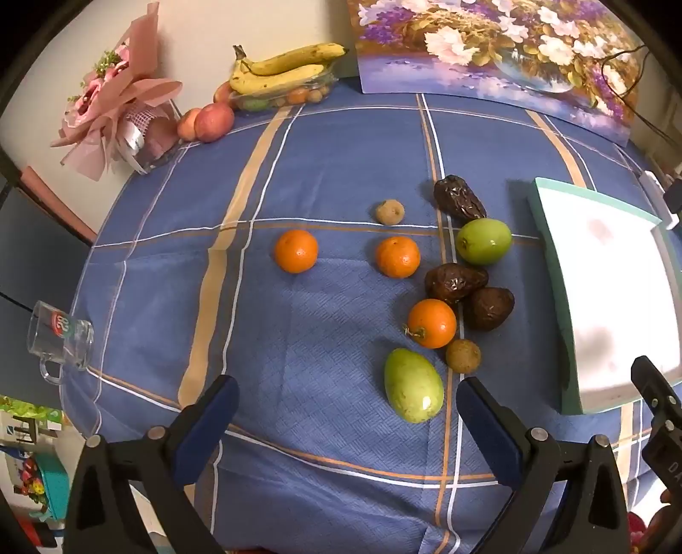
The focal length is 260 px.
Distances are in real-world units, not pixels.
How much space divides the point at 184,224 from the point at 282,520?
353 millimetres

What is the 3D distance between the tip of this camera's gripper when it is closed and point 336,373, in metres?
0.071

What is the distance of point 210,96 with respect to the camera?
0.391 metres

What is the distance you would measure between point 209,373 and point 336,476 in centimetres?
14.4

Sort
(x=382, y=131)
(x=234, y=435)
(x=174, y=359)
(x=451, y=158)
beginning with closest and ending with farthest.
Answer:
(x=234, y=435), (x=174, y=359), (x=451, y=158), (x=382, y=131)

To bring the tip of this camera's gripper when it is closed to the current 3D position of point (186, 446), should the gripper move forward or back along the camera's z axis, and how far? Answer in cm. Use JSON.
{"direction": "back", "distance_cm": 7.2}

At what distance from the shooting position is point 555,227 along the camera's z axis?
20.6 centimetres

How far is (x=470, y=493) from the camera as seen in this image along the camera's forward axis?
0.141m

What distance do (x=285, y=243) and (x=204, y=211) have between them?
0.552 ft

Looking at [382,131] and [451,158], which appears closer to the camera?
[451,158]

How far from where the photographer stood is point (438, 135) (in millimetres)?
272

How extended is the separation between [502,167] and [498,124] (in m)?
0.111

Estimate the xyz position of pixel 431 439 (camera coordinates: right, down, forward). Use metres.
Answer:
(0.064, 0.103, 0.166)

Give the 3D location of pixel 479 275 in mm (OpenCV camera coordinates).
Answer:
(106, -19, 187)

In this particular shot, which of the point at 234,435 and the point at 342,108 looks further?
the point at 342,108

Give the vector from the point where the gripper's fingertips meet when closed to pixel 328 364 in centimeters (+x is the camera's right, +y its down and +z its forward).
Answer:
(-1.2, 1.6, 7.0)

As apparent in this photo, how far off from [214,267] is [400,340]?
0.202 meters

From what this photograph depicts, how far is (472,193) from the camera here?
0.706 ft

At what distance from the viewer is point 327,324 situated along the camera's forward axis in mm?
213

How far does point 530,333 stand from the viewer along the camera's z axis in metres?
0.180

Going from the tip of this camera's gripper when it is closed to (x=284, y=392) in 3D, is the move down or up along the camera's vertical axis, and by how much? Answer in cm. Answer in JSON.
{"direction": "down", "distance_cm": 4.0}

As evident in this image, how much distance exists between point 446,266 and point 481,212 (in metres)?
0.084

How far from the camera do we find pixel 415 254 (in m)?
0.199

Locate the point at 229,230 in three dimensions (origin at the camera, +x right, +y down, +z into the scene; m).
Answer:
(-0.132, -0.079, 0.269)

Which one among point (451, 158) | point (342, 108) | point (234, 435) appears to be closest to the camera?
point (234, 435)

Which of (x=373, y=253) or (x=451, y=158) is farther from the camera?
(x=451, y=158)

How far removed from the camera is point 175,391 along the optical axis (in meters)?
0.212
